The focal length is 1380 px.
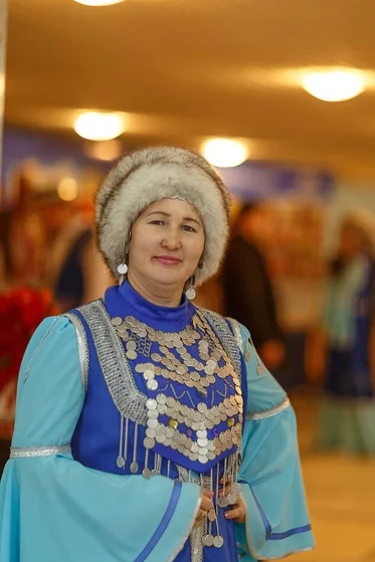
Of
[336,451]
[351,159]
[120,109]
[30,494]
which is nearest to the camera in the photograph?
[30,494]

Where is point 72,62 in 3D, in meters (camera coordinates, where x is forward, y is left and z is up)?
(7.82, 0.65, 1.23)

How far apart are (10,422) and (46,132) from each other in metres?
7.09

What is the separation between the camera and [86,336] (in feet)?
10.6

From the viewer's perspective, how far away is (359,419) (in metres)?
12.0

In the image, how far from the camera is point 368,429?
473 inches

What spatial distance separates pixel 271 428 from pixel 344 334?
8533 mm

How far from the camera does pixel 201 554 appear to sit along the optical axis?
3319 mm

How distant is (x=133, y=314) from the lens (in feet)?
11.1

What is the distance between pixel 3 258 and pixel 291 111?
322cm

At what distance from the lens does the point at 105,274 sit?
1369 cm

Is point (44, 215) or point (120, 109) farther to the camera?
point (44, 215)

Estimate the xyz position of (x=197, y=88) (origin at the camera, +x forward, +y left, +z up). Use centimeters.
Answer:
(899, -7, 125)

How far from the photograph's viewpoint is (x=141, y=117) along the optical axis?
10797 millimetres

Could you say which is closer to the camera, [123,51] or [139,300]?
[139,300]

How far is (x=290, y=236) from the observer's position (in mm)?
17109

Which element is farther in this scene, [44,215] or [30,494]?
[44,215]

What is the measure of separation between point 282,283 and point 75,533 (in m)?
14.3

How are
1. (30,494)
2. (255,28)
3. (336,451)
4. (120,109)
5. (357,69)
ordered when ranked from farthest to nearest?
1. (336,451)
2. (120,109)
3. (357,69)
4. (255,28)
5. (30,494)

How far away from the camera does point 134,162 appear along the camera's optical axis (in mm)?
3480

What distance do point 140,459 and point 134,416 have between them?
0.10 metres

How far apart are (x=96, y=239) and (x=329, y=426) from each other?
348 inches

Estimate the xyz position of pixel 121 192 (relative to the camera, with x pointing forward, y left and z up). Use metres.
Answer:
(3.44, 0.17, 0.22)
